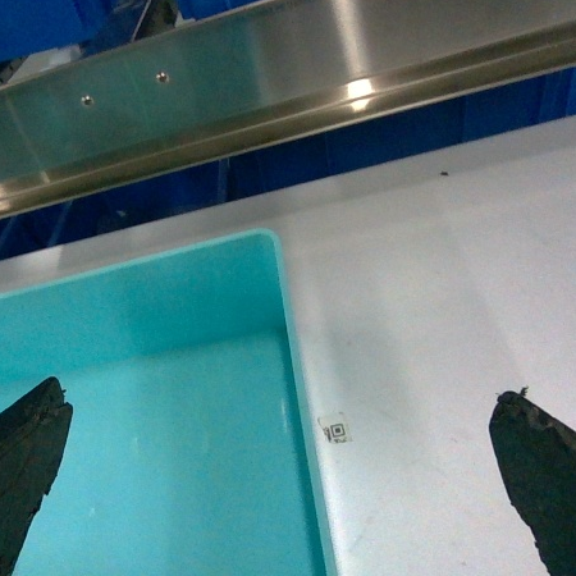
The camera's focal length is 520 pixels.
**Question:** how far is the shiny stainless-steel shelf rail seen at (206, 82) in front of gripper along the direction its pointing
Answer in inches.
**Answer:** 11.7 in.

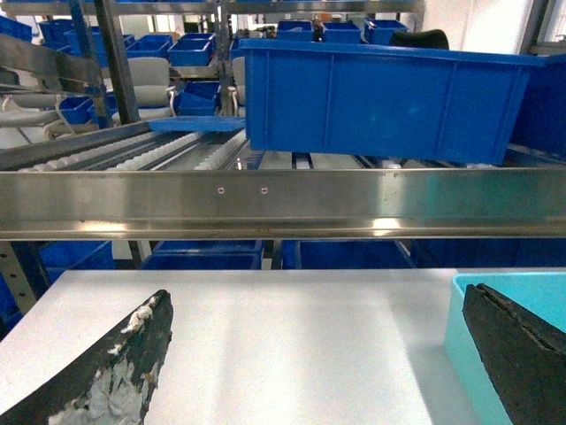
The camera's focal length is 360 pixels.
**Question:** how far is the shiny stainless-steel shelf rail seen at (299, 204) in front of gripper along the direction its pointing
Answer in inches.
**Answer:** 14.1 in.

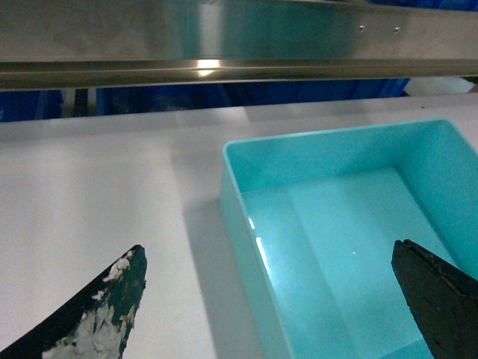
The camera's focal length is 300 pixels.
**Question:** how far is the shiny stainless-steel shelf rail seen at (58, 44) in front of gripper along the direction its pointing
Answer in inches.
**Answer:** 9.1 in.

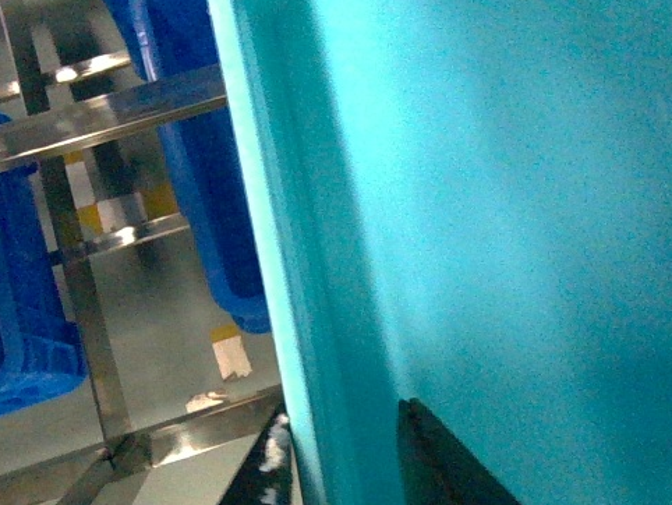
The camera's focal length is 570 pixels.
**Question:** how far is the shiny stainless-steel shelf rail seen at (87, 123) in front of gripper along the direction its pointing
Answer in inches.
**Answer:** 8.2 in.

